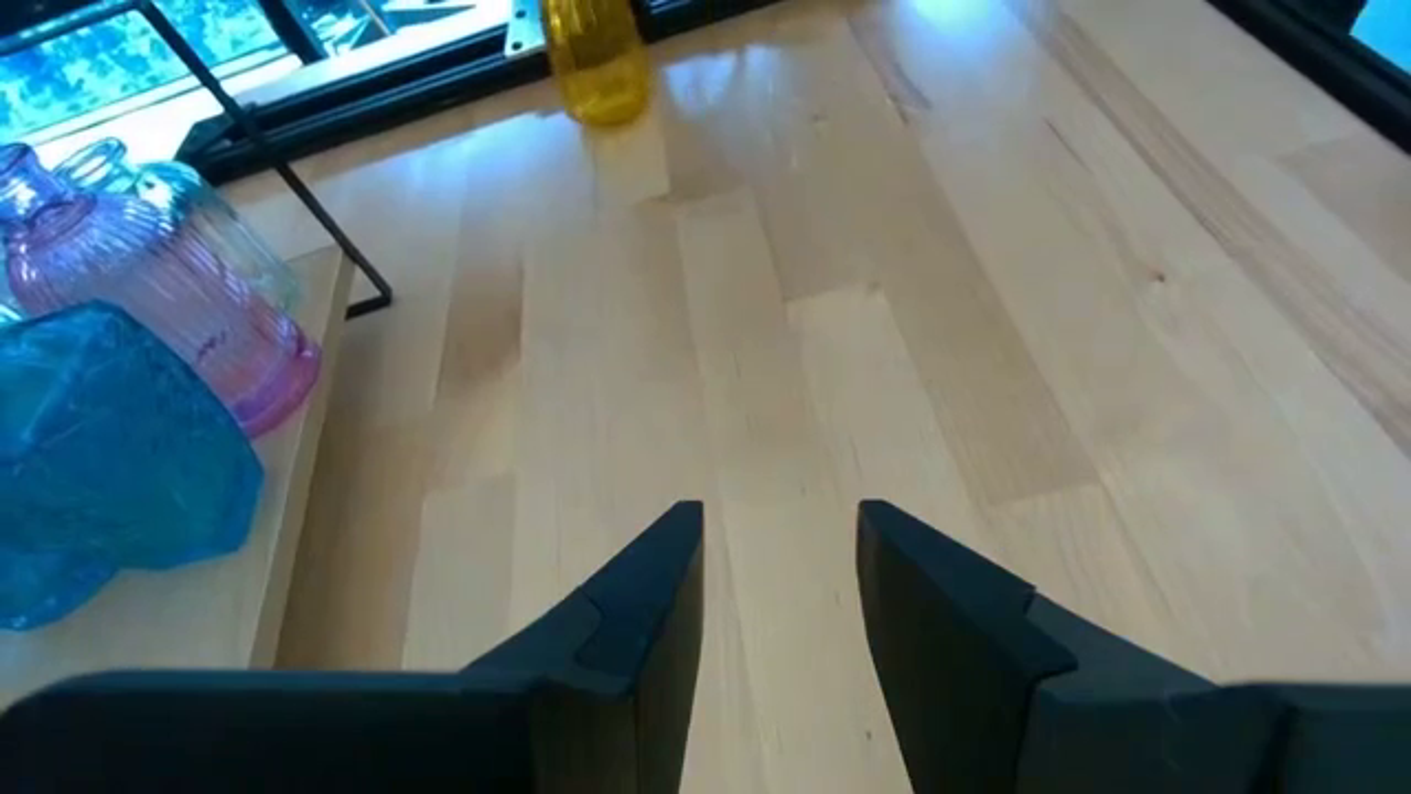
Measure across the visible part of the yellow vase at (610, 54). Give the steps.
Actual span ≈ 6.4 cm
Opposite edges: (554, 68), (642, 47)
Span in the image = √((642 − 554)² + (68 − 47)²) = 90 px
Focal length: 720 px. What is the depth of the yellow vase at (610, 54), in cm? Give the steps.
Depth = focal length × actual span / span in the image = 720 × 6.4 / 90 = 51.2 cm
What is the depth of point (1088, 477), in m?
0.264
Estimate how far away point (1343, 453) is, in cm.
24.6
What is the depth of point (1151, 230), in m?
0.321
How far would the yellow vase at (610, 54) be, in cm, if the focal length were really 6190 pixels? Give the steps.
Depth = focal length × actual span / span in the image = 6190 × 6.4 / 90 = 440.2 cm
